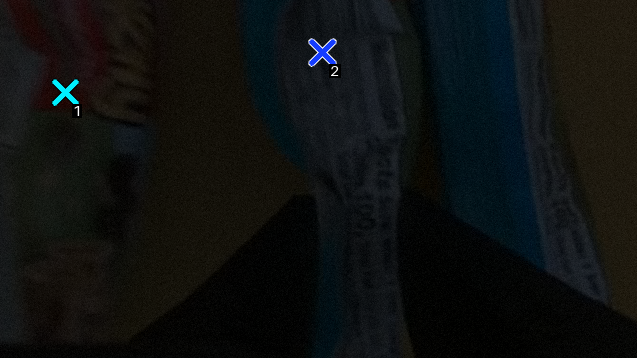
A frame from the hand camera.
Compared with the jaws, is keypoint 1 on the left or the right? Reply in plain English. Pretty sure it's left.
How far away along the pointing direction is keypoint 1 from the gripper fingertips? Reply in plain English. 0.007 m or so.
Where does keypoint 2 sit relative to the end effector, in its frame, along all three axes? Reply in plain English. Move the gripper 0.006 m to the left, 0.031 m up and 0.004 m back.
